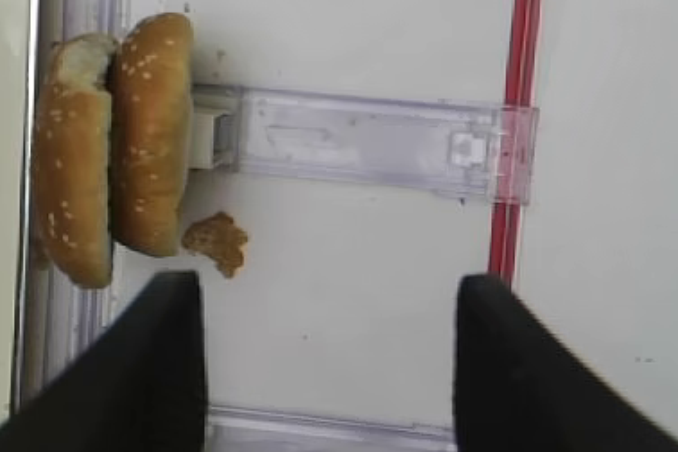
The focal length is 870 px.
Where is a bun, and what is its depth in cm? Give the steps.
Location: (153, 63)
Opposite edges: (152, 17), (152, 255)
Size in the image = 255 - 17 = 238 px
True size ~ 7.8 cm
Depth = focal length * true size / size in the image = 870 * 7.8 / 238 = 28.5 cm
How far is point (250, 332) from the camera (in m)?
0.356
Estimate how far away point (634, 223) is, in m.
0.342
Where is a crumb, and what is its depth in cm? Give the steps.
Location: (216, 239)
Opposite edges: (194, 223), (243, 256)
Size in the image = sqrt((243 - 194)**2 + (256 - 223)**2) = 59 px
True size ~ 2.4 cm
Depth = focal length * true size / size in the image = 870 * 2.4 / 59 = 35.4 cm
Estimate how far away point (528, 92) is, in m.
0.341
